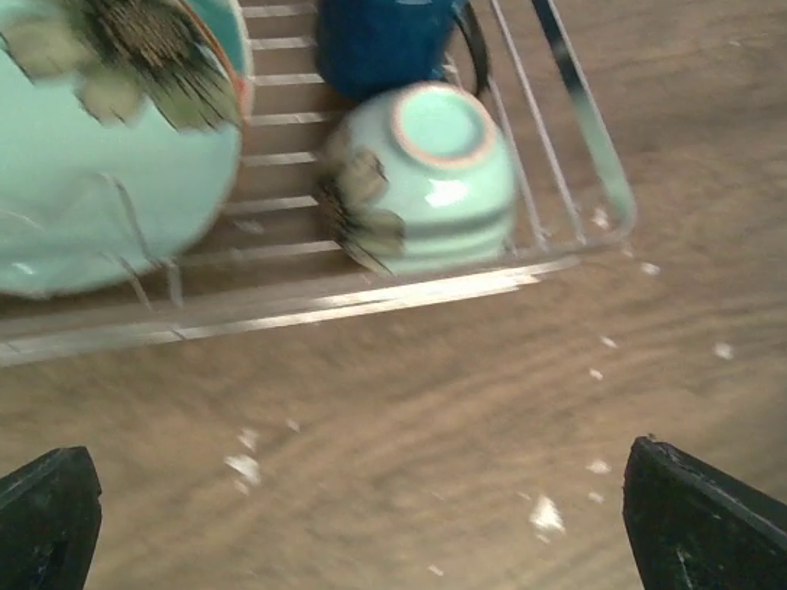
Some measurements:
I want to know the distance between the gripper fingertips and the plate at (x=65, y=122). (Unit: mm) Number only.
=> 198
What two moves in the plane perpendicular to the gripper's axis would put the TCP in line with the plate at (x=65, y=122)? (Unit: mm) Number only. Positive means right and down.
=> -117, -32
